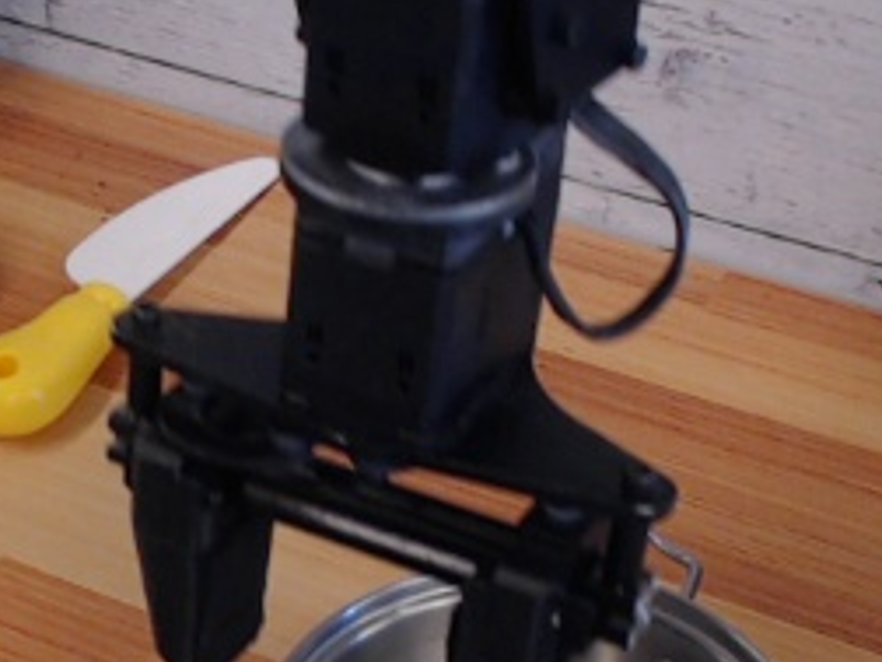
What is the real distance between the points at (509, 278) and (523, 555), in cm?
4.5
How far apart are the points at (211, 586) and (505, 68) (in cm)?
11.4
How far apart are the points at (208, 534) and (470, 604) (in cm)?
5.2
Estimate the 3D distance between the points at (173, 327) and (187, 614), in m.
0.052
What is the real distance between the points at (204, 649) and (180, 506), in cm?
3.4
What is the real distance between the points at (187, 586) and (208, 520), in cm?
1.4
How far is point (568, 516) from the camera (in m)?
0.348
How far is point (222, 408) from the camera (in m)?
0.371
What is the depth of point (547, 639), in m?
0.347
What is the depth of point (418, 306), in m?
0.328
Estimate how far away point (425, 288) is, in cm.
32.6
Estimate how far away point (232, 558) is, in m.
0.387
